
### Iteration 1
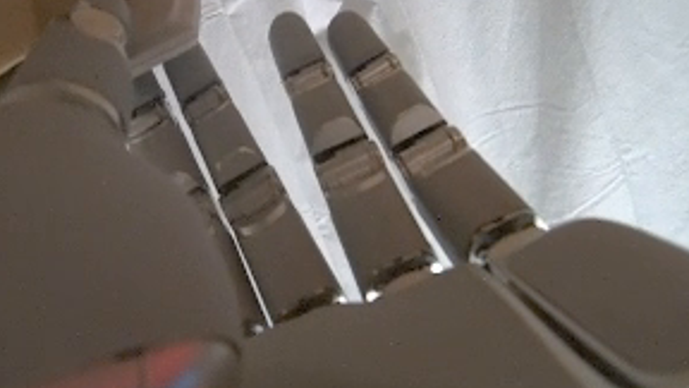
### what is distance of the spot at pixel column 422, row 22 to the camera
From where the picture was taken, the spot at pixel column 422, row 22 is about 600 millimeters away.


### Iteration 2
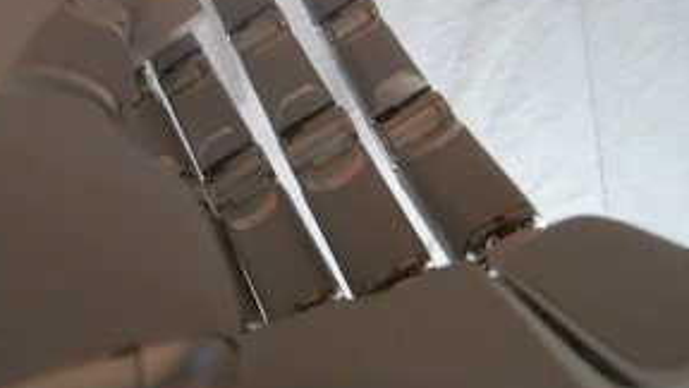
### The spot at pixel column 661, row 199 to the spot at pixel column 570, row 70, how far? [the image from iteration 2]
The real-world distance between the spot at pixel column 661, row 199 and the spot at pixel column 570, row 70 is approximately 257 millimeters.

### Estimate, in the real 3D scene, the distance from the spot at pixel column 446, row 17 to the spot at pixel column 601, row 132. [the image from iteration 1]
The actual distance between the spot at pixel column 446, row 17 and the spot at pixel column 601, row 132 is close to 195 millimeters.

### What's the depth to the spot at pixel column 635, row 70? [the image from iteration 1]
The spot at pixel column 635, row 70 has a depth from the camera of 596 millimeters.

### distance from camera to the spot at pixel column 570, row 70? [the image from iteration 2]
The camera sees the spot at pixel column 570, row 70 at a depth of 740 millimeters.

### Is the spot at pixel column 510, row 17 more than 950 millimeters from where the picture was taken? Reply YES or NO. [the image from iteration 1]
NO

